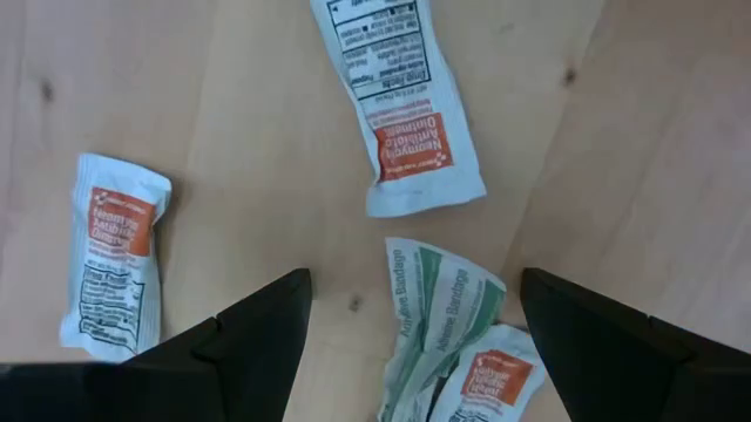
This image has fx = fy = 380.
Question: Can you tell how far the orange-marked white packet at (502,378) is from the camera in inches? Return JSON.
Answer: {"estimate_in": 4}

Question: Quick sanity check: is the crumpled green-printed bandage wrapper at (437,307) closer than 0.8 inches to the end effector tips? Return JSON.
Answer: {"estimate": true}

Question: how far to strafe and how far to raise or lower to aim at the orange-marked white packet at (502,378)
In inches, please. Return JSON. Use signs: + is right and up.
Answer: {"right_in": 1, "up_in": -1}

